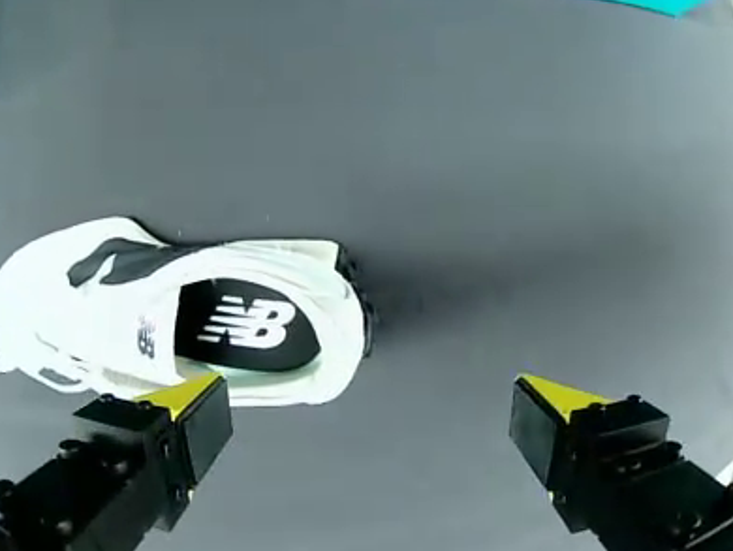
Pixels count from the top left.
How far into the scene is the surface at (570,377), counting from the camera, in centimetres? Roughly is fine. approximately 30 cm
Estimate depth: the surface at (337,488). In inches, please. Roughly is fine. approximately 12 in
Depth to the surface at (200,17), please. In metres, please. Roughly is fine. approximately 0.24 m
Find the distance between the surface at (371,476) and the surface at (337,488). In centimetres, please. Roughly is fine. approximately 3 cm
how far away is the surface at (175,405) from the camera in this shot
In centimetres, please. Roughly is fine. approximately 9 cm
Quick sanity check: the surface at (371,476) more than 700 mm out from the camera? no
